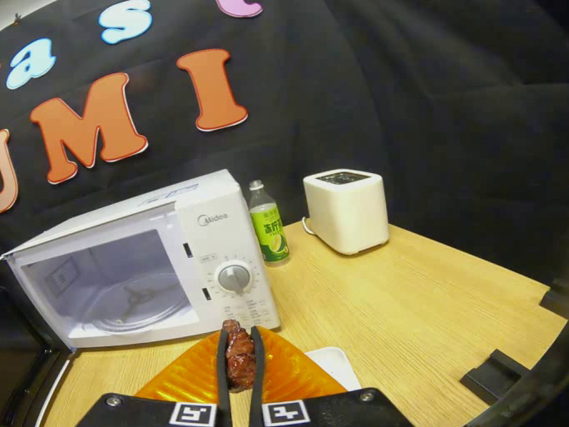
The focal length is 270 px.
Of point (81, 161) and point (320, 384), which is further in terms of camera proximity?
point (81, 161)

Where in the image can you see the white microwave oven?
[167, 268]

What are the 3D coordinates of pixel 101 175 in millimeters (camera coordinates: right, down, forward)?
(-532, -131, 633)

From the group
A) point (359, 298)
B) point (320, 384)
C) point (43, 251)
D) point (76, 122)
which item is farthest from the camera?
point (76, 122)

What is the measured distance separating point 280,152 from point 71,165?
653 mm

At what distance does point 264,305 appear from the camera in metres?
0.34

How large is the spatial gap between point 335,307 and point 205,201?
0.28 meters

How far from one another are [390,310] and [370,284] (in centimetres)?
8.5

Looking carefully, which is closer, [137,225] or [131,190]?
[137,225]

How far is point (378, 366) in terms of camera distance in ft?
0.83

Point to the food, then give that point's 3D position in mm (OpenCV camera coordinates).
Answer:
(239,351), at (-18, 74, 107)

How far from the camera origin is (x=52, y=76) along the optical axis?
0.47m

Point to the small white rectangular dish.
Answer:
(335, 364)

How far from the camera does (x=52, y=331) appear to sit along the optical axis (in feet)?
0.90

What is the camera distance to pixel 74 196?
0.61m

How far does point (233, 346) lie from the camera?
11.1 cm

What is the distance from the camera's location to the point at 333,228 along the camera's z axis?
21.72 inches

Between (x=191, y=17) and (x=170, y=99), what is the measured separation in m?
0.37

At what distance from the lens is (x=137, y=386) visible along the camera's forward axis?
0.26 m

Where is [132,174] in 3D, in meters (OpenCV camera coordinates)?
(-0.438, -0.132, 0.669)
